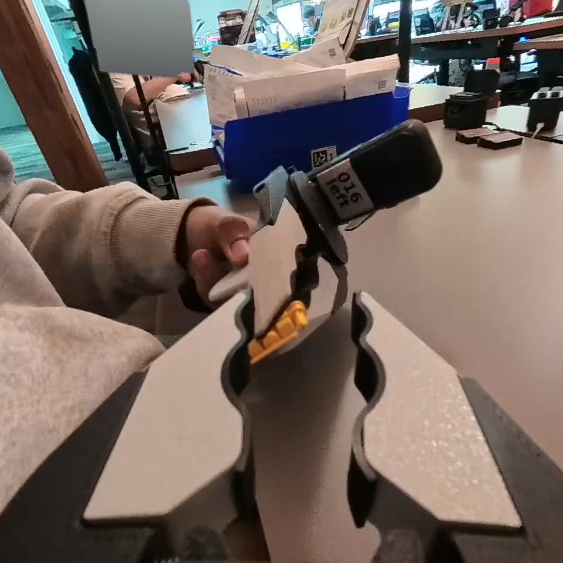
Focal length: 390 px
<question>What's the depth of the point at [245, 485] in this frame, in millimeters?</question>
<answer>70 millimetres</answer>
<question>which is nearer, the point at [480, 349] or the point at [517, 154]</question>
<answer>the point at [480, 349]</answer>
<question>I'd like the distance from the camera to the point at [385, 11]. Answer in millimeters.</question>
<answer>4670 millimetres</answer>
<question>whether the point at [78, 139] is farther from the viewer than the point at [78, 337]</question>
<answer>yes</answer>
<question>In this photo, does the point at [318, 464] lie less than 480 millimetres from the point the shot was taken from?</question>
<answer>yes</answer>
